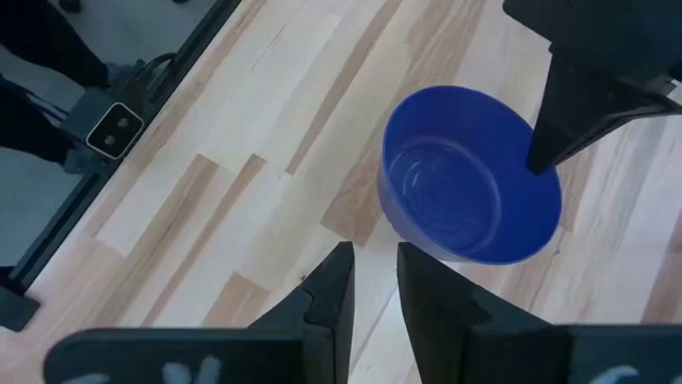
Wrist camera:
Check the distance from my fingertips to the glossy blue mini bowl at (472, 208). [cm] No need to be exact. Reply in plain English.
Close to 15 cm.
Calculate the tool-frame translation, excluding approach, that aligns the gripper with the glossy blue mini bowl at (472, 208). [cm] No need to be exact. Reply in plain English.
You'd move 8 cm right and 4 cm down.
